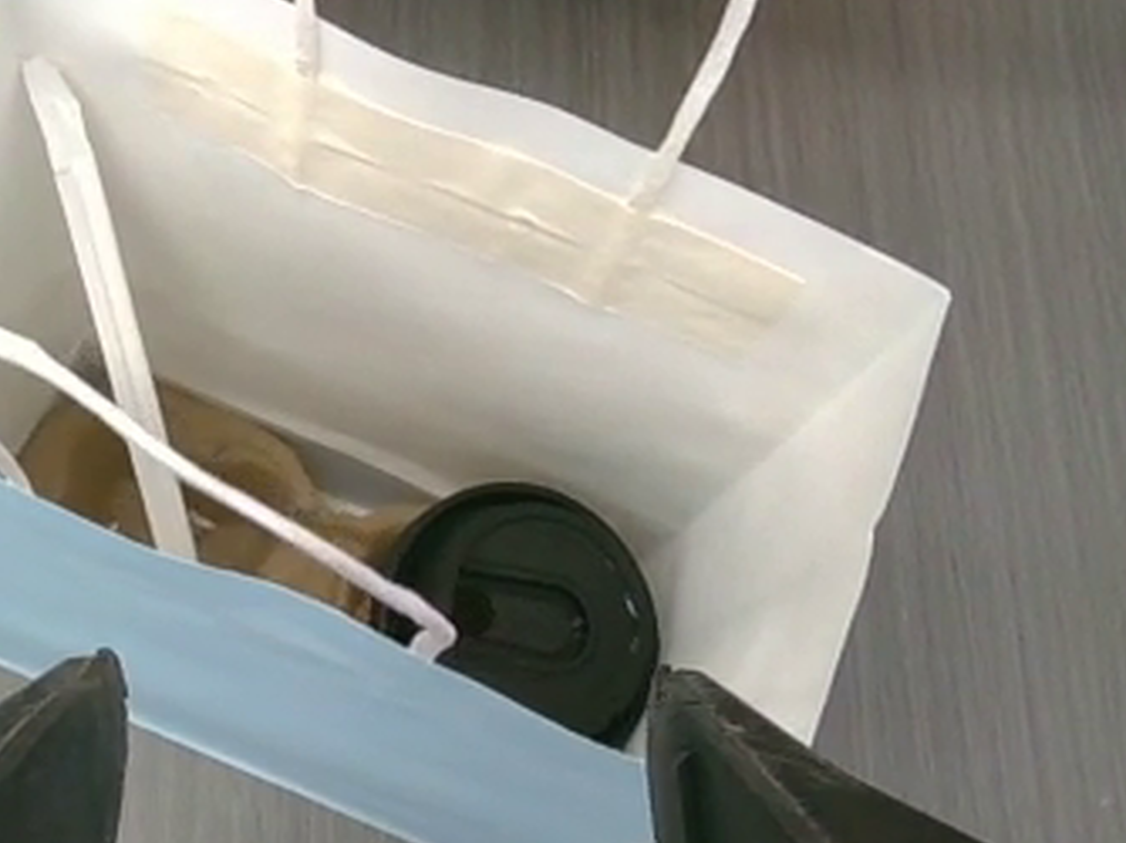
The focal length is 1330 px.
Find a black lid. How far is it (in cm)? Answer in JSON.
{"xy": [541, 585], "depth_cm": 38.2}
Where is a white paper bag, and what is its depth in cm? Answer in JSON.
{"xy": [389, 257], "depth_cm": 32.4}
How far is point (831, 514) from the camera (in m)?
0.276
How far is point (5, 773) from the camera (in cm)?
10.6
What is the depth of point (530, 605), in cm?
38.0
